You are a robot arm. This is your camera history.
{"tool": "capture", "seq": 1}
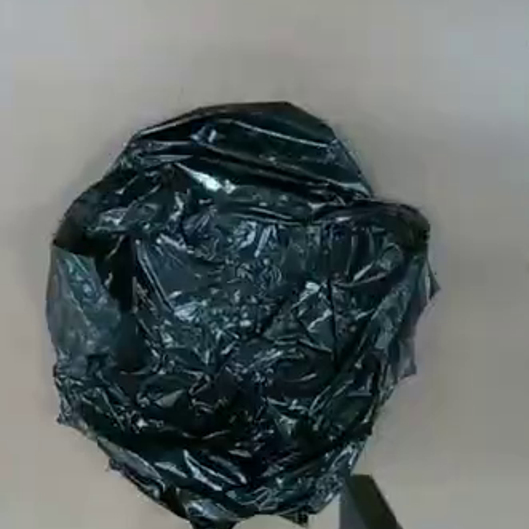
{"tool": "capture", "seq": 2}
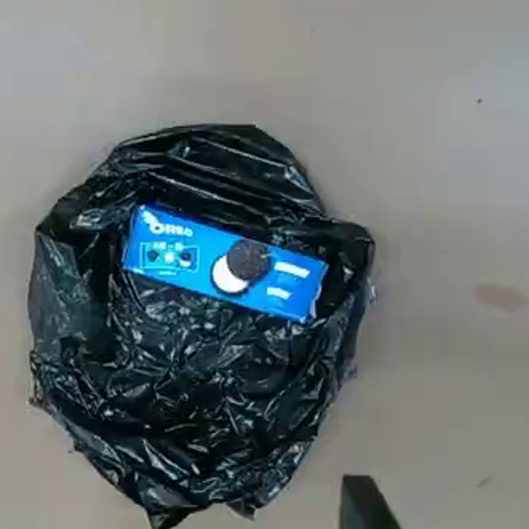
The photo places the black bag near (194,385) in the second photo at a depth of six hundred forty-three millimetres.
